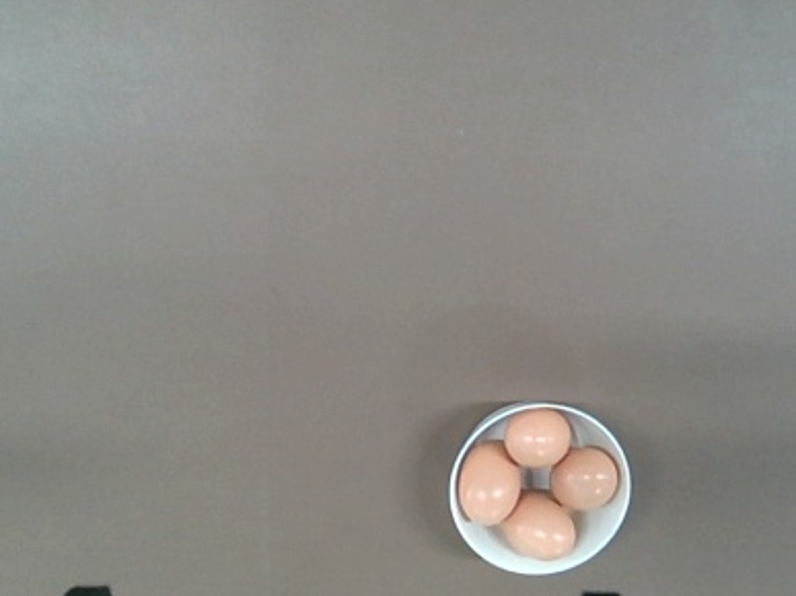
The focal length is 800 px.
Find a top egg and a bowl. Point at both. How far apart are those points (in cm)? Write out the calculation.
Top egg: pixel (535, 430), depth ≈ 50.5 cm
Bowl: pixel (595, 527), depth ≈ 54.1 cm
Offset across the image ≈ 8.5 cm
Depth offset = 54.1 - 50.5 = 3.6 cm
Distance = √(offset across the image² + depth offset²) = √(8.5² + 3.6²) = 9.2 cm
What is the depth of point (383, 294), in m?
0.541
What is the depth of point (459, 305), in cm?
54.3
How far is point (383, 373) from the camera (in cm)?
55.1
